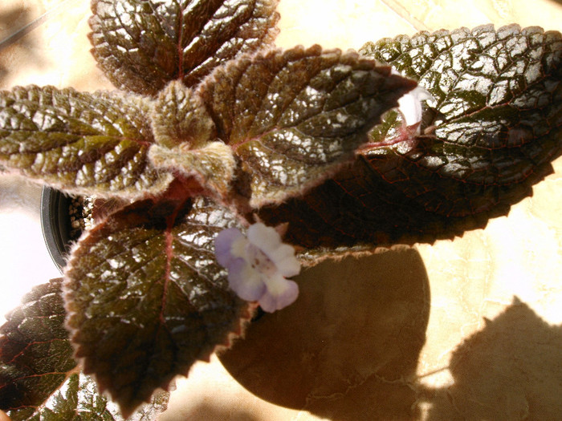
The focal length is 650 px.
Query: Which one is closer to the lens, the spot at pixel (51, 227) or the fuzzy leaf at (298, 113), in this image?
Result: fuzzy leaf at (298, 113)
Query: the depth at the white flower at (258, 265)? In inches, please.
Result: 9.3
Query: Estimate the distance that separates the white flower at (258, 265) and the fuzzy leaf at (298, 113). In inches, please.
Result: 2.3
